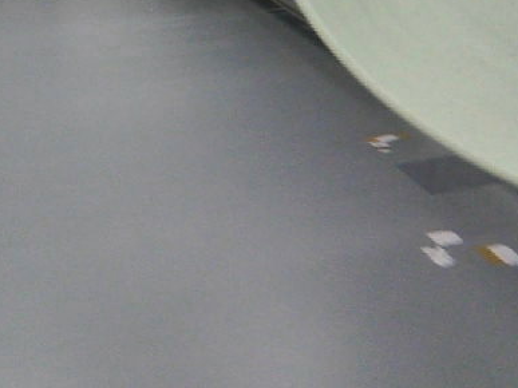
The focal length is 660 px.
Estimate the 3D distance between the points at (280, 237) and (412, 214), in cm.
36.3
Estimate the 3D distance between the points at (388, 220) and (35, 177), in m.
1.01
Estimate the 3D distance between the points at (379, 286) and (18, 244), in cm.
88.4
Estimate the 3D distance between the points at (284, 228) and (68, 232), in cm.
54.9
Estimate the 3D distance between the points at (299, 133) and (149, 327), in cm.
99.3
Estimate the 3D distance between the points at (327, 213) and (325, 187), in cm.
13.9
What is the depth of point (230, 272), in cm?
151.0
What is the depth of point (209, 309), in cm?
140.6
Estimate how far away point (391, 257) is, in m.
1.55
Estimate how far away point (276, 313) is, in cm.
139.3
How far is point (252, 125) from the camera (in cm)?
227.3
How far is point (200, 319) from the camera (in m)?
1.38
